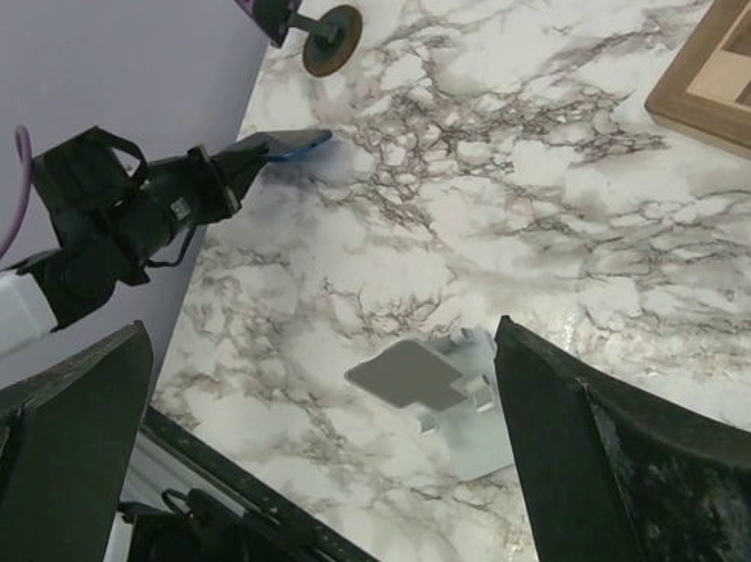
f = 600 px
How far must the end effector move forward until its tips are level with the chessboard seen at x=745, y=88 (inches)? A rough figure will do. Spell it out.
Ten inches.
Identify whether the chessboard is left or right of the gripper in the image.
Right.
